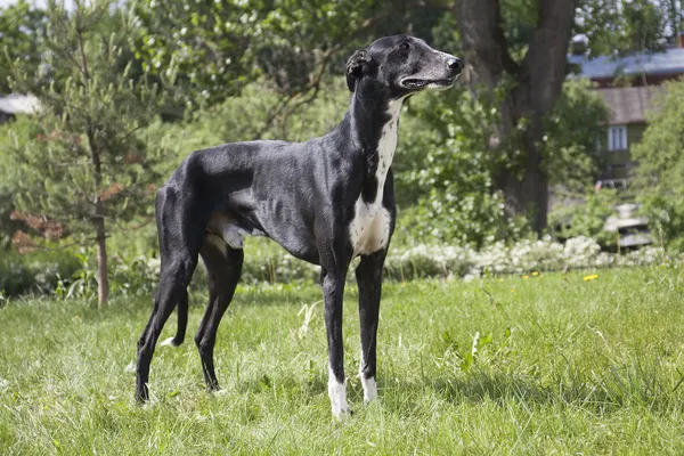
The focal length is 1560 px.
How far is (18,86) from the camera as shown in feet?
47.0

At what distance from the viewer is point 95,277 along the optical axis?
16766mm

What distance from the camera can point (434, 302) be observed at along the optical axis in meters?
11.7

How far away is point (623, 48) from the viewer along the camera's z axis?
25.6 meters

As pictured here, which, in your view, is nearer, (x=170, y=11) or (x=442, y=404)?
(x=442, y=404)

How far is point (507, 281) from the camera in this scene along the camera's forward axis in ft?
48.5

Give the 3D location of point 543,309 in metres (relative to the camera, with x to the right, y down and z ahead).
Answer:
(1.28, 0.52, 9.98)

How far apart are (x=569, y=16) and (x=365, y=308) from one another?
15.8 meters

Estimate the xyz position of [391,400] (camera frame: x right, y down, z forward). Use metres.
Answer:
(0.22, 0.75, 6.79)

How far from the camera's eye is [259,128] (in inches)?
1096

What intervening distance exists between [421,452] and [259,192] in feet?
7.40

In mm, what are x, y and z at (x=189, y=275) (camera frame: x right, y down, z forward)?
(-753, 234, 7738)

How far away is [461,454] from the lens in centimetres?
541

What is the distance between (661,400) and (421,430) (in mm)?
1011

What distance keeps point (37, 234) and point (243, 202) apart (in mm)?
15884

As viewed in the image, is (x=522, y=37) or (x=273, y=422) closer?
(x=273, y=422)

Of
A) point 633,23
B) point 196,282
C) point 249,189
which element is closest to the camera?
point 249,189

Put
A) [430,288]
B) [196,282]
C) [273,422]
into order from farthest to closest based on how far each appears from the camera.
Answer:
1. [196,282]
2. [430,288]
3. [273,422]

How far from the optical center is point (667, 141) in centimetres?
4784

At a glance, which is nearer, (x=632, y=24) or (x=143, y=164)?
(x=143, y=164)

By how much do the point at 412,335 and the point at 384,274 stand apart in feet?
36.3

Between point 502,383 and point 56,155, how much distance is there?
846 centimetres

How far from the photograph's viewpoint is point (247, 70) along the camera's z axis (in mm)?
23078
